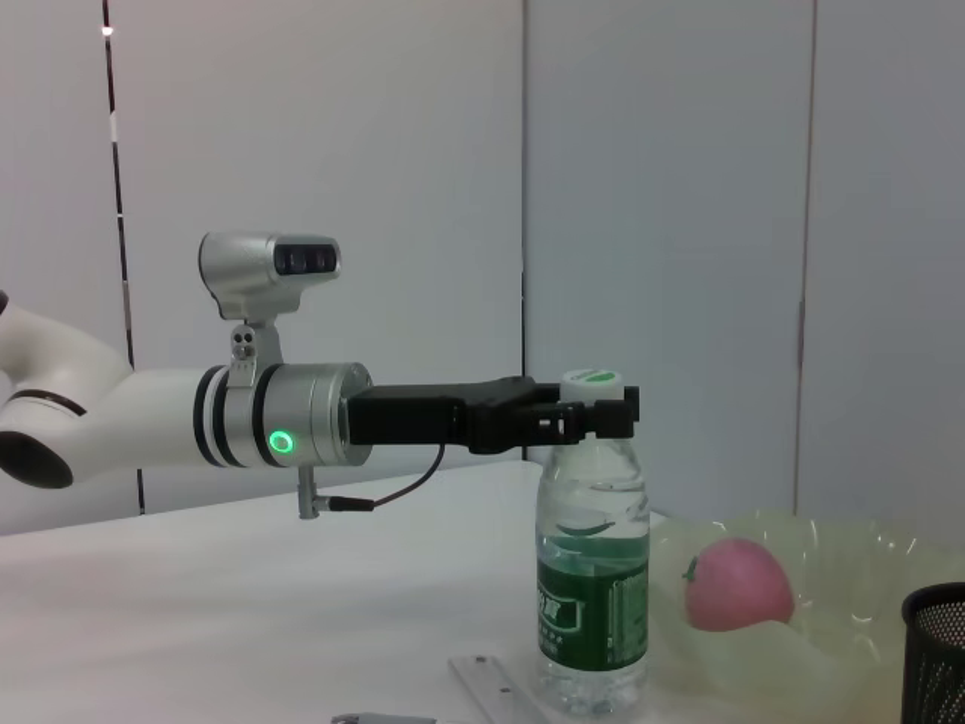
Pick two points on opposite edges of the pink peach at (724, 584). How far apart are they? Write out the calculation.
Physical size ≈ 6.2 cm
Edge pixels: (684, 590), (786, 575)
Size in the image = sqrt((786 - 684)^2 + (590 - 575)^2) = 103 px
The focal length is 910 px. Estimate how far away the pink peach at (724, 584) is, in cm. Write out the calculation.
Distance = focal length * physical size / size in the image = 910 * 6.2 / 103 = 54.8 cm
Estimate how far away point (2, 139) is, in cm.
77.5
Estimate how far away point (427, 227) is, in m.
0.956
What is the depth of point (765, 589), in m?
0.551
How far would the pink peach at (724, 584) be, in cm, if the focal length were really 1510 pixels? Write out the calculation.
Distance = focal length * physical size / size in the image = 1510 * 6.2 / 103 = 90.9 cm
